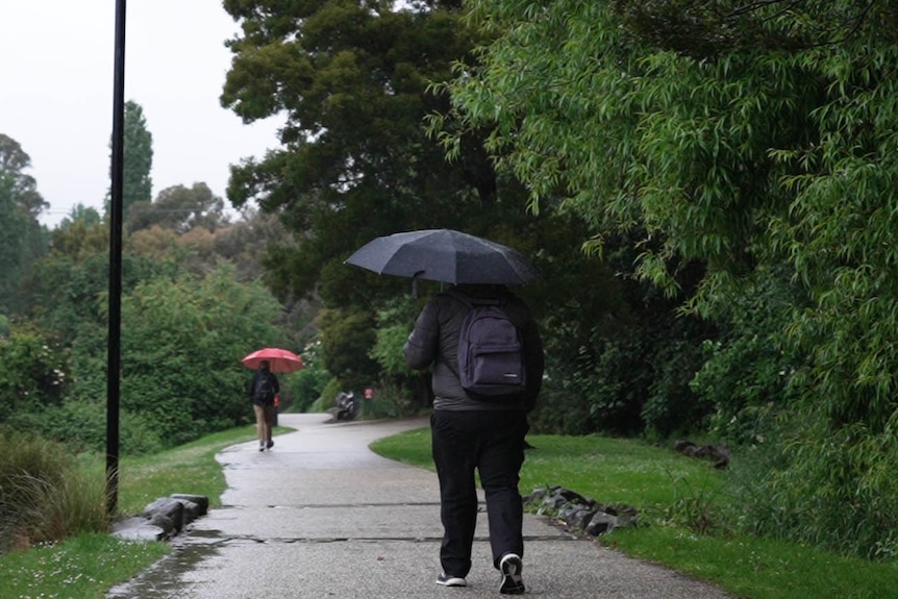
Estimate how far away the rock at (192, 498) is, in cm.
1291.8
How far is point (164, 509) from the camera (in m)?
11.56
